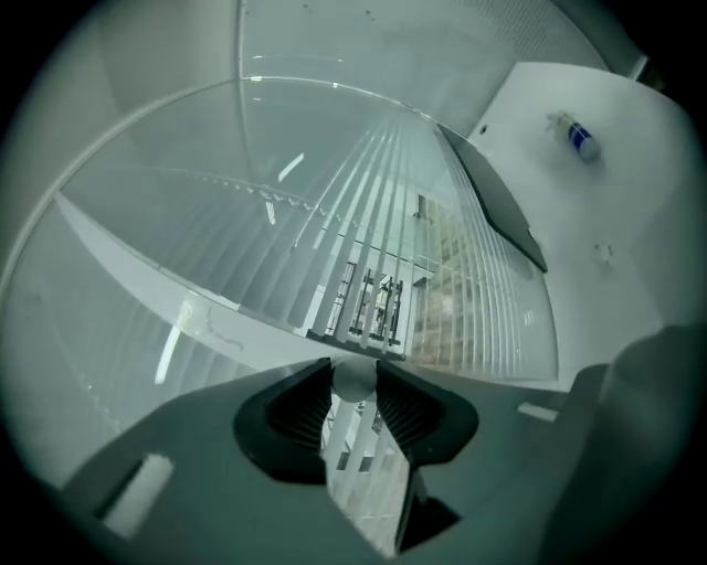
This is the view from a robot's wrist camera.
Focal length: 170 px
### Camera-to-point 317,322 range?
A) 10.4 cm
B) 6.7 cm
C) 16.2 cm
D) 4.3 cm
C

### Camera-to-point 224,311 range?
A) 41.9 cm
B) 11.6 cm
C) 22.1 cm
B

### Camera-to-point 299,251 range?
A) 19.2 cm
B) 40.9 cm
A

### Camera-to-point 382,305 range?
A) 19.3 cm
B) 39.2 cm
A

